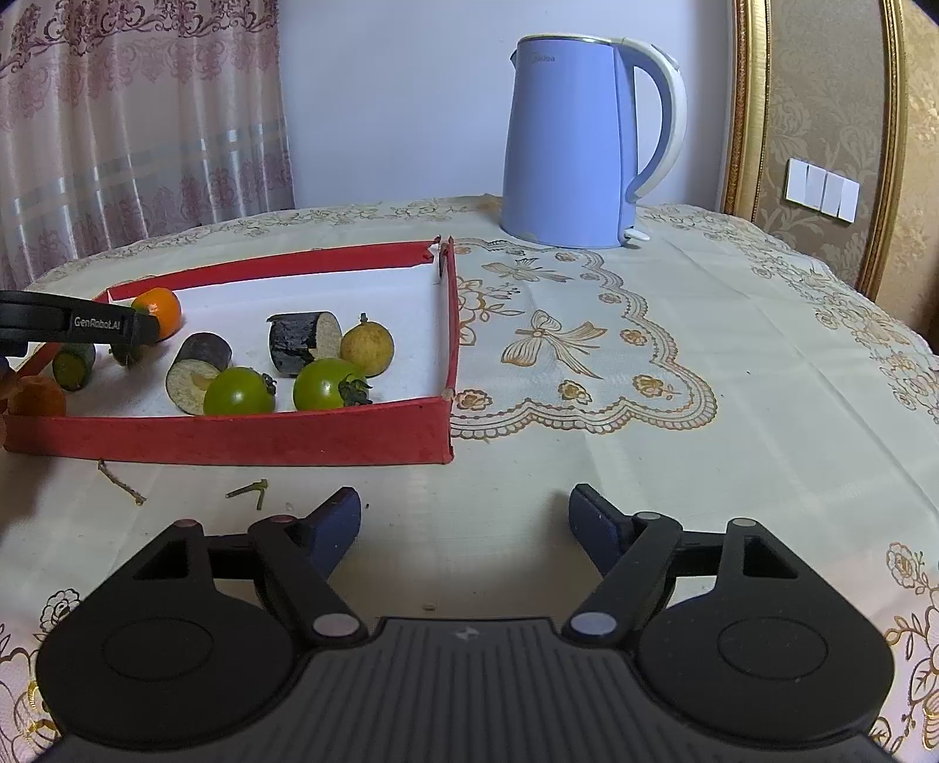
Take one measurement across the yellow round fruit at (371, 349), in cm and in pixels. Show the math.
Physical size ~ 2.8 cm
Edges: (348, 331), (389, 363)
Apparent size = sqrt((389 - 348)**2 + (363 - 331)**2) = 52 px
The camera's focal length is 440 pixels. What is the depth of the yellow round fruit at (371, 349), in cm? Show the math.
Depth = focal length * physical size / apparent size = 440 * 2.8 / 52 = 23.7 cm
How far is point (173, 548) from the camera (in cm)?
7.2
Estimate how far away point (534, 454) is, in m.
0.188
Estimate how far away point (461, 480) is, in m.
0.176
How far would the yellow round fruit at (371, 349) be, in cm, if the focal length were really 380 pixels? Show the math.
Depth = focal length * physical size / apparent size = 380 * 2.8 / 52 = 20.5 cm
